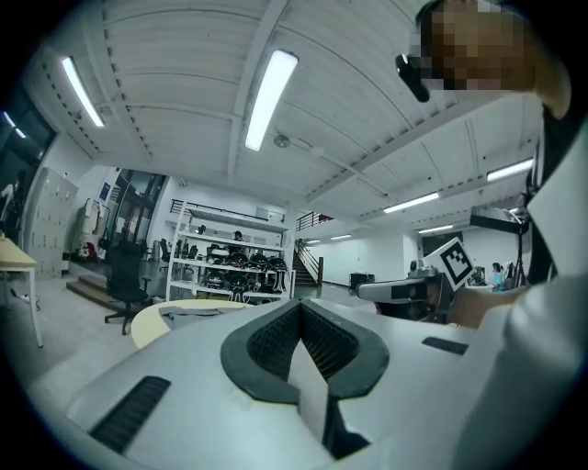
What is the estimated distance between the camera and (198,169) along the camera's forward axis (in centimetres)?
243.0

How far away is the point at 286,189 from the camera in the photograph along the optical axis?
10.320 ft

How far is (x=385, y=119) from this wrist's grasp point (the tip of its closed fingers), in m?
2.081

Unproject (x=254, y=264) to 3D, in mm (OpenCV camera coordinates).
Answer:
(-718, 549, 2224)

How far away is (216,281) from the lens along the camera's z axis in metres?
1.978

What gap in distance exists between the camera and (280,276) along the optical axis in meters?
2.330

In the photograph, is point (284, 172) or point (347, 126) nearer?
point (347, 126)

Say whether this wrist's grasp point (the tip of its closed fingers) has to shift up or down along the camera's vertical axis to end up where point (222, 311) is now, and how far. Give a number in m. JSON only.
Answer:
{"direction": "down", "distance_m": 0.474}

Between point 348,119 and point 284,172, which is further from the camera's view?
point 284,172

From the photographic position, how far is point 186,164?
2297 millimetres

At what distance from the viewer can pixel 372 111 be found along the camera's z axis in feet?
3.839

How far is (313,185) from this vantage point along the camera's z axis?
2867 mm

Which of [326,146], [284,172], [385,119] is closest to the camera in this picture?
[385,119]

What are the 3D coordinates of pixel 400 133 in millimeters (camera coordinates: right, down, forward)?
(1349, -1294, 1329)

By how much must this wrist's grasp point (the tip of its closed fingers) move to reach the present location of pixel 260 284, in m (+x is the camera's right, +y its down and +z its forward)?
(-0.637, 0.847, 2.152)

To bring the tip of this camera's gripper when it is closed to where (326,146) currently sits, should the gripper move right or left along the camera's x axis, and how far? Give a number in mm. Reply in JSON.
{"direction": "right", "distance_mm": 427}

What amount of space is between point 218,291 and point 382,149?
10.647 ft

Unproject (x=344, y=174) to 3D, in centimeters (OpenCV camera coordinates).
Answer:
(85.3, -102.2, 228.7)

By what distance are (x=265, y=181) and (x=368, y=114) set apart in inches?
91.64

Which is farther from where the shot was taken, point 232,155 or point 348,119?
point 232,155

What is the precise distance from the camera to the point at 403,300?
0.180m

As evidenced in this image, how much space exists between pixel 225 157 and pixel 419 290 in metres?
2.906

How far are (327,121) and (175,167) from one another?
9.988ft

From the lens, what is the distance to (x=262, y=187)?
297.3 cm

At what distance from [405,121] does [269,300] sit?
3.440 m

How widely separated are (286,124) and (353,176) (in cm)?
133.7

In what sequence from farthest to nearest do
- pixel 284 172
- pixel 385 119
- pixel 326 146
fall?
pixel 284 172 → pixel 326 146 → pixel 385 119
